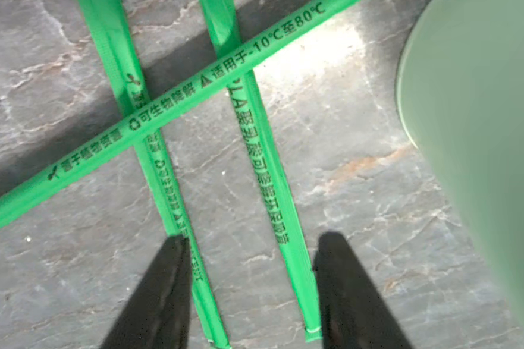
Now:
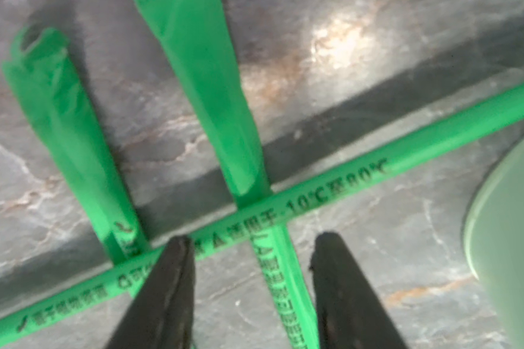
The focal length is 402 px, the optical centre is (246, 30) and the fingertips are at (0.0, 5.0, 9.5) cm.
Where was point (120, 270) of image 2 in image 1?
[130, 117]
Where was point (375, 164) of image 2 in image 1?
[314, 7]
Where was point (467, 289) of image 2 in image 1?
[409, 160]
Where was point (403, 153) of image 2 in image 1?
out of view
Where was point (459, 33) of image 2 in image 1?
out of view
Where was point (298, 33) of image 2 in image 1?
out of view
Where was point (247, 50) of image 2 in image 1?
out of view
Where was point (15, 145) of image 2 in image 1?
[56, 9]
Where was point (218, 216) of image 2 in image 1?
[205, 68]
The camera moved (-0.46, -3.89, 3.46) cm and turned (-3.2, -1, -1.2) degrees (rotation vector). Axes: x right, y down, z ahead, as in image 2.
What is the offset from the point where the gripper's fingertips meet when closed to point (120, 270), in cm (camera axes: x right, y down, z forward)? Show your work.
Same point in image 1: (130, 117)
Lens distortion: small
Without the rotation = (130, 117) rotated by (3.2, 1, 1.2) degrees = (137, 91)
Parallax in y = 91 − 270 = -179 px
Pixels from centre = 91 − 30 = 61 px
Depth = (focal length × move down − pixels from centre × move ahead) / parallax = (402 × (-3.89) − 61 × 3.46) / (-179) = (-1563.78 − 211.06) / (-179) = -1774.84 / (-179) = 9.9 cm
Right of the camera ≈ -3.1 cm
Down from the camera ≈ 5.6 cm
Offset = (right, down, depth) − fingertips = (-3.1, 5.6, 9.9) − (0.0, 5.0, 9.5) = (-3.1, 0.6, 0.4) cm
Would the fingertips close on that exact spot? maybe
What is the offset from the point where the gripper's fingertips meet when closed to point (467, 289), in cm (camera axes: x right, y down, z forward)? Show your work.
Same point in image 1: (409, 160)
Lens distortion: small
Without the rotation = (409, 160) rotated by (3.2, 1, 1.2) degrees = (412, 140)
Parallax in y = 140 − 289 = -149 px
Pixels from centre = 140 − 30 = 110 px
Depth = (focal length × move down − pixels from centre × move ahead) / parallax = (402 × (-3.89) − 110 × 3.46) / (-149) = (-1563.78 − 380.6) / (-149) = -1944.38 / (-149) = 13.0 cm
Right of the camera ≈ 7.1 cm
Down from the camera ≈ 7.9 cm
Offset = (right, down, depth) − fingertips = (7.1, 7.9, 13.0) − (0.0, 5.0, 9.5) = (7.1, 2.9, 3.5) cm
Would the fingertips close on that exact spot? no
